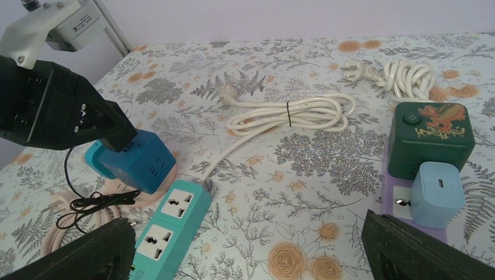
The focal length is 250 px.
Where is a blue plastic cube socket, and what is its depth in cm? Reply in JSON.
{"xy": [437, 192], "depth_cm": 19.9}
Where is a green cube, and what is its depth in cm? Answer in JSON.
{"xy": [432, 137], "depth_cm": 20.9}
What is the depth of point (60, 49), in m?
0.22
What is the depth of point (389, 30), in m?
0.46
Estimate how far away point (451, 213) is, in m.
0.20
